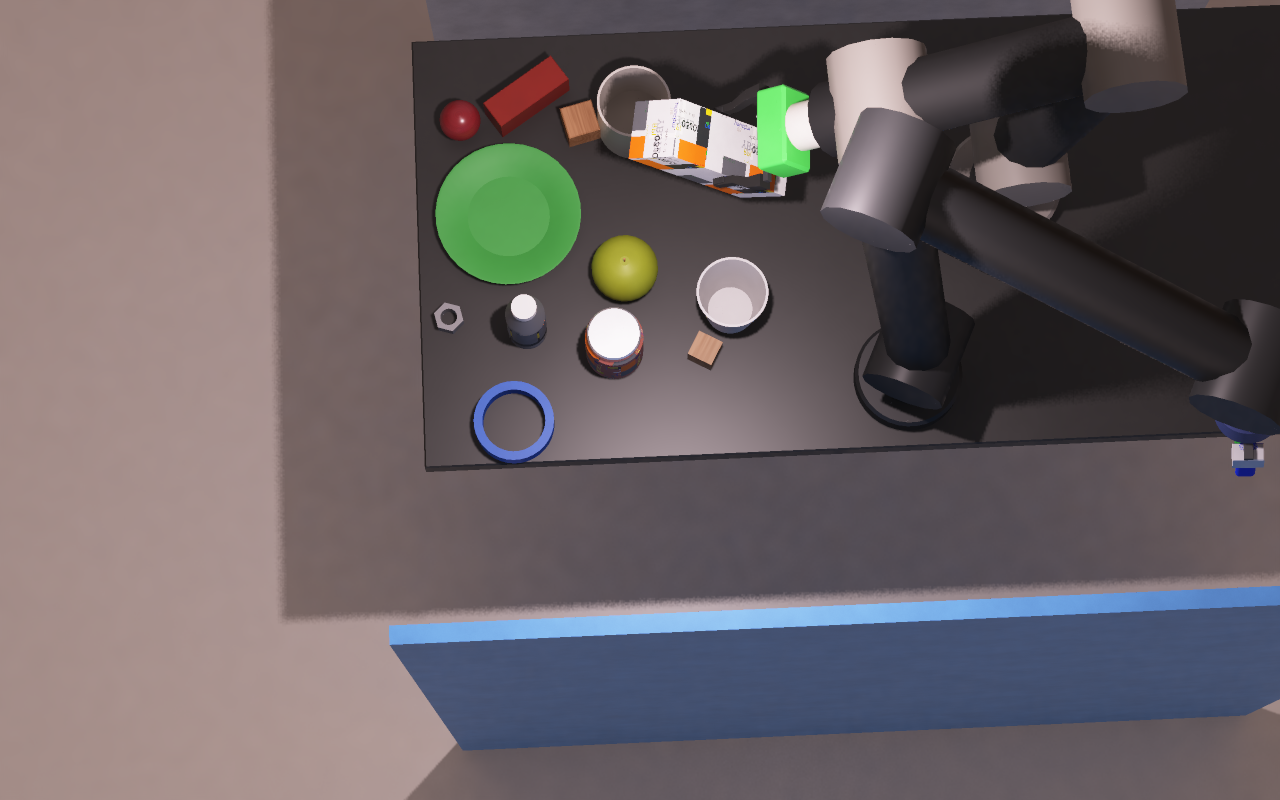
For the roll of tape @ (503, 391), the width is 0.3 ft.
In reality, the plate is 0.6 ft wide.
Measured from the camera, the plate is 12.1 ft away.
